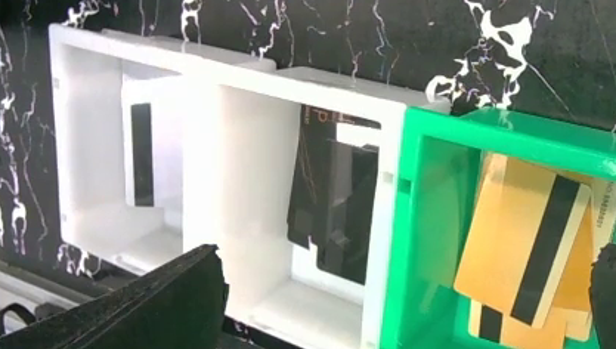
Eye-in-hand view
Tell me whether pixel (183, 30) is closer to the camera than pixel (548, 243).
=> No
What's the z-distance of the green bin at (421, 228) from the camera?
=> 11.7 inches
What is the depth value of pixel (458, 71)?
=> 13.3 inches
How far is pixel (293, 204) from me, looking through this camera?
=> 16.3 inches
